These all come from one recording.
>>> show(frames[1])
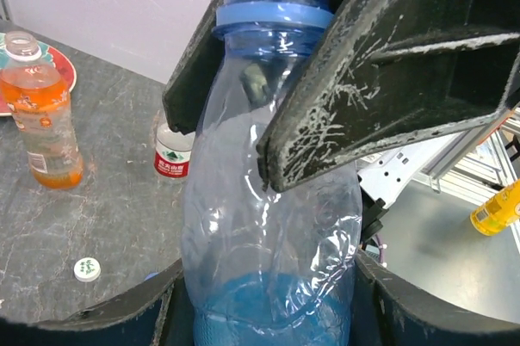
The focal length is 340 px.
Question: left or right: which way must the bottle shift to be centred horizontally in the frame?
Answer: right

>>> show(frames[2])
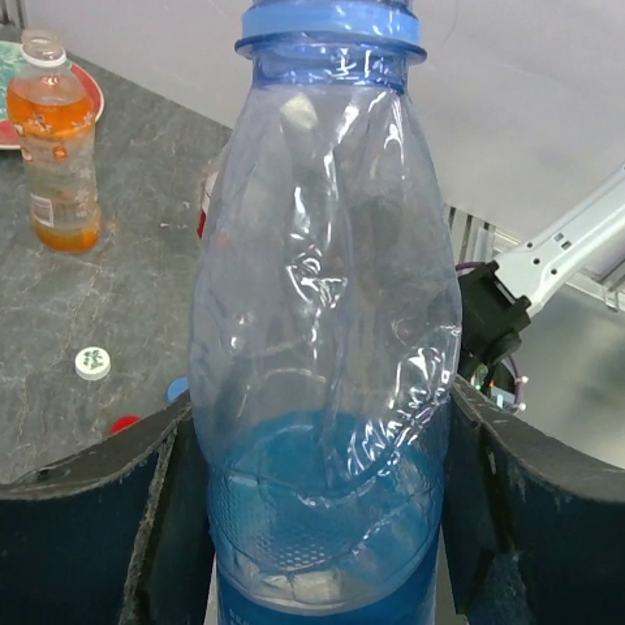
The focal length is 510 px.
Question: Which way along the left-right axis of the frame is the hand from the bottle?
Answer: right

